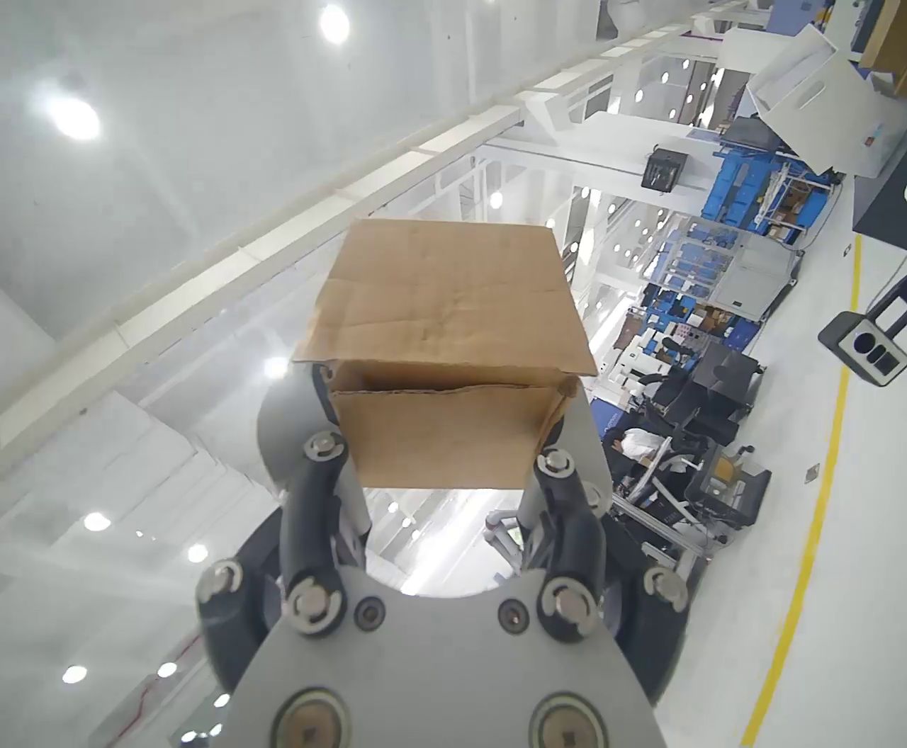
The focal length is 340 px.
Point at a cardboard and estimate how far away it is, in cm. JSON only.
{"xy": [451, 333], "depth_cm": 10.0}
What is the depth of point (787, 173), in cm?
449.1
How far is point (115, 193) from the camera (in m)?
3.688
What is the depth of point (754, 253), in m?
4.596
